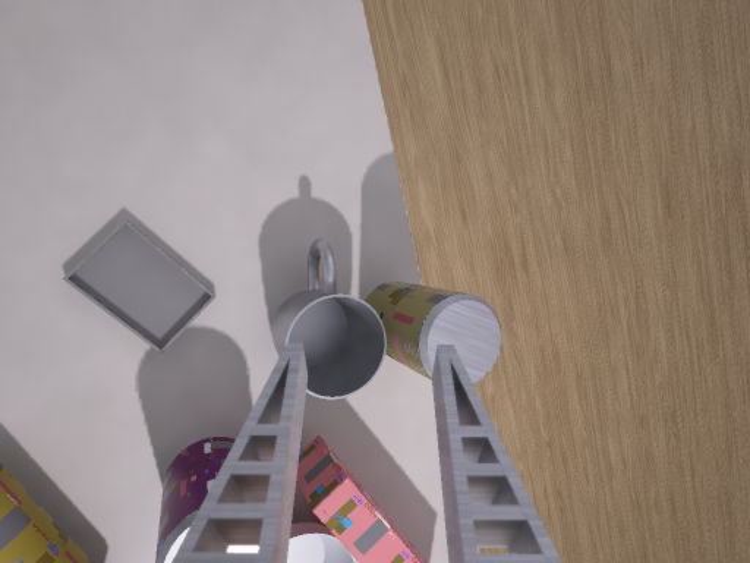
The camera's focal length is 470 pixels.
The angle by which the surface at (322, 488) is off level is 89 deg.
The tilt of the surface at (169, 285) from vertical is 90 deg.
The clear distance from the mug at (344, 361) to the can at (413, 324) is 0.007 m.
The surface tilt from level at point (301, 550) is 0 deg.
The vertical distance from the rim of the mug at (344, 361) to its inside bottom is 0.073 m.
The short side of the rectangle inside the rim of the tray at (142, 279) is 0.053 m.
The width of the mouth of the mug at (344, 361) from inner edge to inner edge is 0.071 m.
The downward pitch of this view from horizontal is 68 deg.
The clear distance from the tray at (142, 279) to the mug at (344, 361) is 0.048 m.
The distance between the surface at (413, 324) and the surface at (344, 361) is 0.094 m.
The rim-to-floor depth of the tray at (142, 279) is 0.008 m.
